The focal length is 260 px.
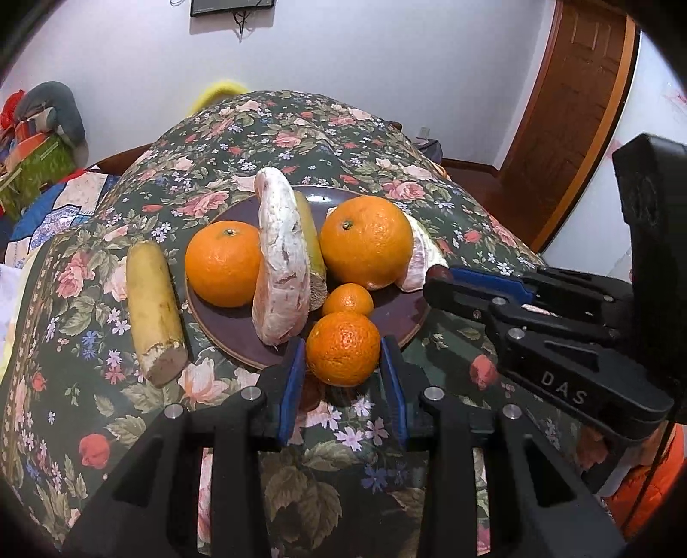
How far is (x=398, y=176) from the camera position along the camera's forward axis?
0.369 m

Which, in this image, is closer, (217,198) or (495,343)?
(495,343)

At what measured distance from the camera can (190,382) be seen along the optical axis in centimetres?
13.4

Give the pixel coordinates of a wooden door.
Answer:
(571, 99)

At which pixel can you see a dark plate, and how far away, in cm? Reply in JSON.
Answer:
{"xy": [399, 315], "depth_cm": 17.9}

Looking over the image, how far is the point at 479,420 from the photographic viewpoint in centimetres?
6.6

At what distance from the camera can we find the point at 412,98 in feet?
4.365

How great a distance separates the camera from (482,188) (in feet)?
5.808

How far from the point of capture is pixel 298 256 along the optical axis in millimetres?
121

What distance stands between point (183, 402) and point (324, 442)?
85 mm

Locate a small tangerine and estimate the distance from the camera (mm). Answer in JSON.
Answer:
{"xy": [348, 299], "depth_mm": 154}

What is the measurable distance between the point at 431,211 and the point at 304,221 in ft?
0.612

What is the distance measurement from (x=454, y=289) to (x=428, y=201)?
0.748 feet

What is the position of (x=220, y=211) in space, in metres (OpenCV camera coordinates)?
(-0.125, -0.066, 0.241)

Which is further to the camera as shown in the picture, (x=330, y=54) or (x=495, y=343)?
(x=330, y=54)

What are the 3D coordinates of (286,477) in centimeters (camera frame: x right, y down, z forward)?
(-2.9, 10.2, 10.3)

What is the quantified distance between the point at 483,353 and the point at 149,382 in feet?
0.758

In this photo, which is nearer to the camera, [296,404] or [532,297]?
[296,404]

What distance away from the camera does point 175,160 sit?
0.356 metres

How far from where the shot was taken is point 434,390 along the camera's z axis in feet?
0.255
